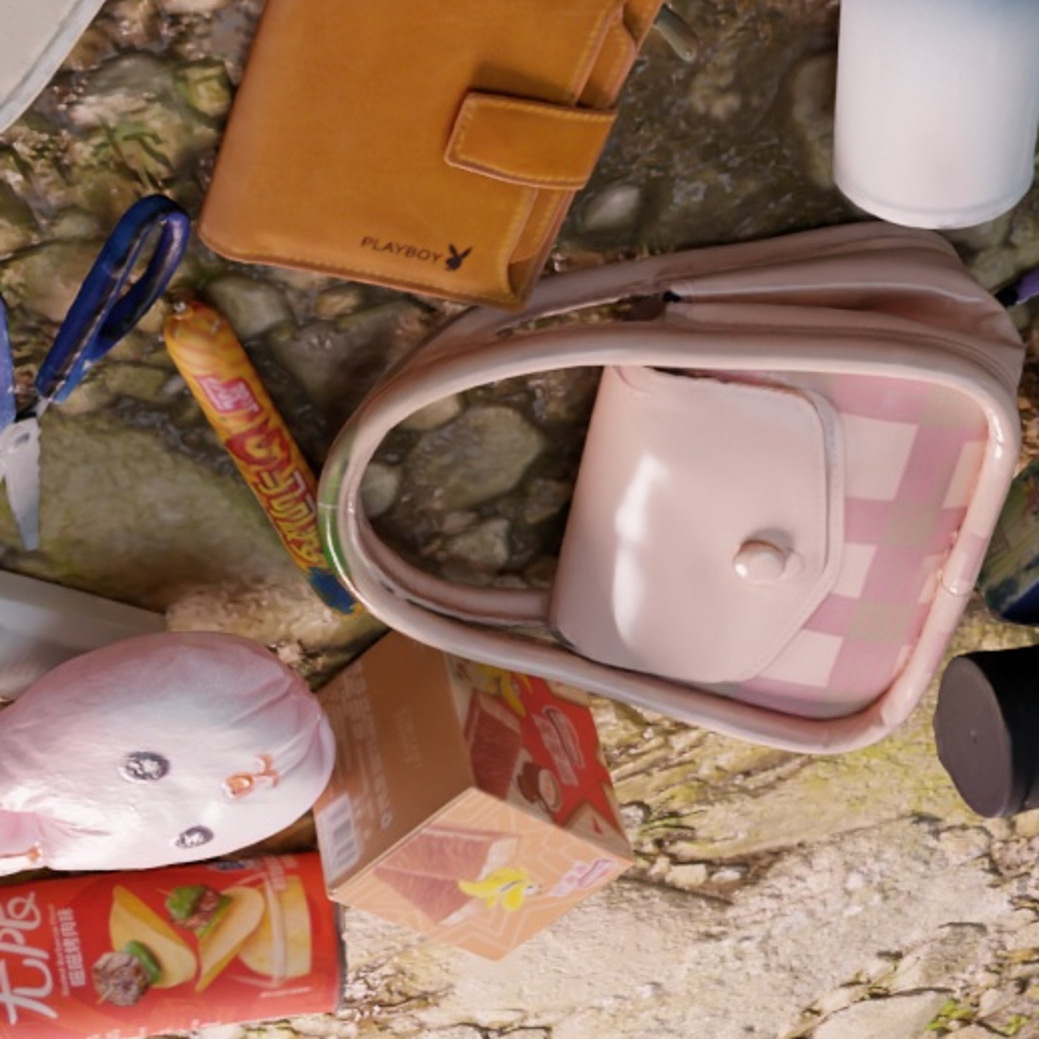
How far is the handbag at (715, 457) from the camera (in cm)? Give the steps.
Edge pixels: (319, 488), (1010, 488)
True size: about 24.3 cm
Size in the image = 1010 - 319 = 691 px
Focal length: about 1840 px
Depth = focal length * true size / size in the image = 1840 * 24.3 / 691 = 64.7 cm
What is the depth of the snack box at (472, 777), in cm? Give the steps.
Edge pixels: (472, 661), (472, 953)
True size: about 11.3 cm
Size in the image = 953 - 661 = 292 px
Depth = focal length * true size / size in the image = 1840 * 11.3 / 292 = 71.2 cm
